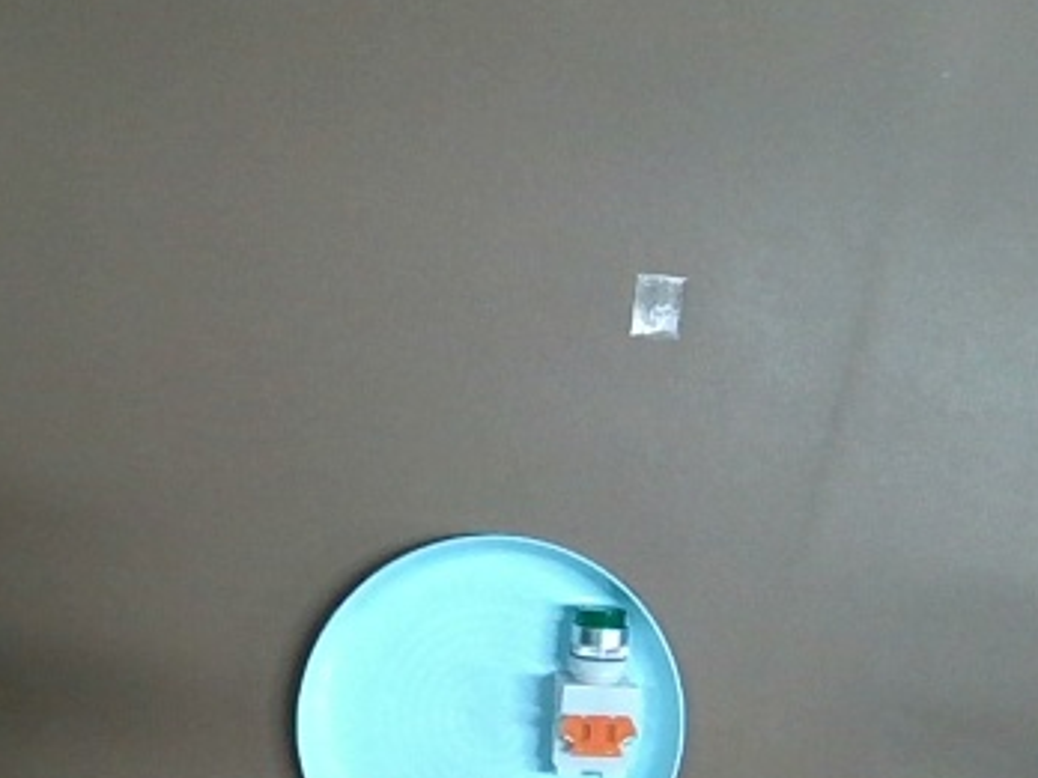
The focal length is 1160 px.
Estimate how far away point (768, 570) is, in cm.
55.7
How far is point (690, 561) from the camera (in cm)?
55.6
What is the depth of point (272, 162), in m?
0.533
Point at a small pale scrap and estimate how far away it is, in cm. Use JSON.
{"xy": [657, 290], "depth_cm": 54.1}
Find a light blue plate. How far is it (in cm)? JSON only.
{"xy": [425, 701], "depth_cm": 56.2}
